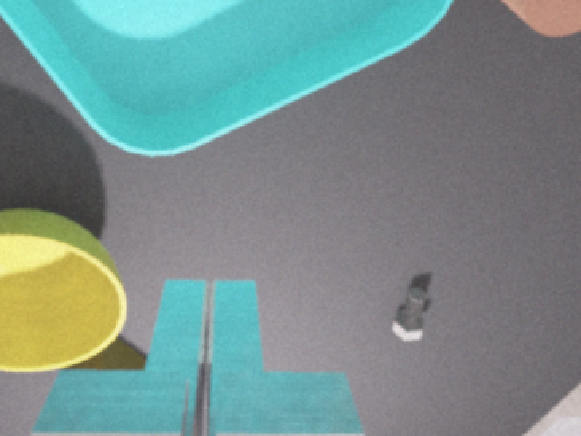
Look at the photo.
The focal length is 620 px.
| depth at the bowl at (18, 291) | 47.9 cm. |
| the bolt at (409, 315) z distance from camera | 57.7 cm. |
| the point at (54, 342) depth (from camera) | 47.7 cm. |
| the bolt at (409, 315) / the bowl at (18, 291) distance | 33.7 cm. |
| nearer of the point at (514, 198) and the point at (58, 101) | The point at (58, 101). |
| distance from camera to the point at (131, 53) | 36.7 cm. |
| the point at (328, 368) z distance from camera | 64.5 cm. |
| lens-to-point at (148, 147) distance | 37.3 cm. |
